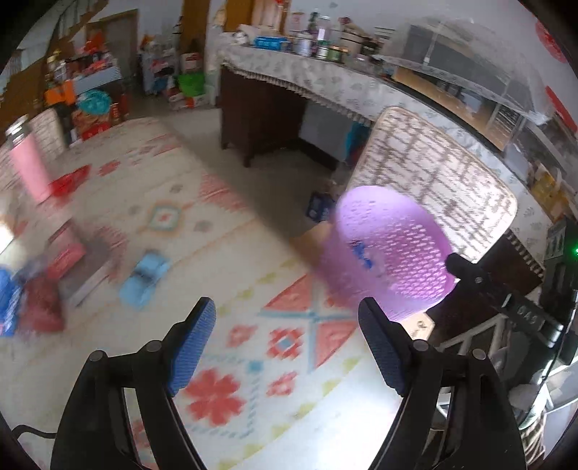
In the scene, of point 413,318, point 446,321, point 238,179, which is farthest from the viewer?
point 238,179

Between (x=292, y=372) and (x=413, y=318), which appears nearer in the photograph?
(x=292, y=372)

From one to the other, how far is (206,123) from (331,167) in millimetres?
1421

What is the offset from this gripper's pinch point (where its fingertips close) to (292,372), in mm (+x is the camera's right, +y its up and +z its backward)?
(4, -84, -45)

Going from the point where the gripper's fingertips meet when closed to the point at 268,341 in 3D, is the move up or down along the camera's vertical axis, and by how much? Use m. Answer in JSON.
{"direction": "down", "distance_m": 0.059}

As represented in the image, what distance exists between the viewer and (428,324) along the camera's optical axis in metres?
0.47

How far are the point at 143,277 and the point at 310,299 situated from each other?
17.4 cm

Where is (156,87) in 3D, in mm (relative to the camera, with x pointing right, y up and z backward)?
(-2109, 2456, -2463)

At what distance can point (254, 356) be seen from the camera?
0.589ft

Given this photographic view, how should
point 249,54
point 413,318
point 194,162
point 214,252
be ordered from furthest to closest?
point 249,54
point 413,318
point 194,162
point 214,252

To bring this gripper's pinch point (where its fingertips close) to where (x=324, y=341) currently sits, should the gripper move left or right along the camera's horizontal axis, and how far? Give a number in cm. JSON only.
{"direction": "right", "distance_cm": 3.6}

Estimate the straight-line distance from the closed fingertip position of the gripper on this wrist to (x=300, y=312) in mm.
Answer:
91

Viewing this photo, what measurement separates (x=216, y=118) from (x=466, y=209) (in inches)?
97.05

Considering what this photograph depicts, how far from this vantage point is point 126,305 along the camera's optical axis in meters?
0.18

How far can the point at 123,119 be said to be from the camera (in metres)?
1.96

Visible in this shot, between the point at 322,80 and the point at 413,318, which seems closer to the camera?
the point at 413,318

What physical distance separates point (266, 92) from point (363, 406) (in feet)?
5.00

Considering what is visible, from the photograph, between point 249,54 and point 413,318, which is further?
point 249,54

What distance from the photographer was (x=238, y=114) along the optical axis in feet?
4.37

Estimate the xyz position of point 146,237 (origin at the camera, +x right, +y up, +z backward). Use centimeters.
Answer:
(-17.5, 0.4, -23.5)

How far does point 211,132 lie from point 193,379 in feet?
7.20

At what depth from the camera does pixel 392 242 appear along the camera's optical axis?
402 millimetres

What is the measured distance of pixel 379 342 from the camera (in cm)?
8.2

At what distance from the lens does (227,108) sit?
138.4 centimetres

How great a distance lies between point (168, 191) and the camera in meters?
0.29

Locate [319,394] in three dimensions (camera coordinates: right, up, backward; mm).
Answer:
(29, -139, -165)

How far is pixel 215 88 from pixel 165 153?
2620 mm
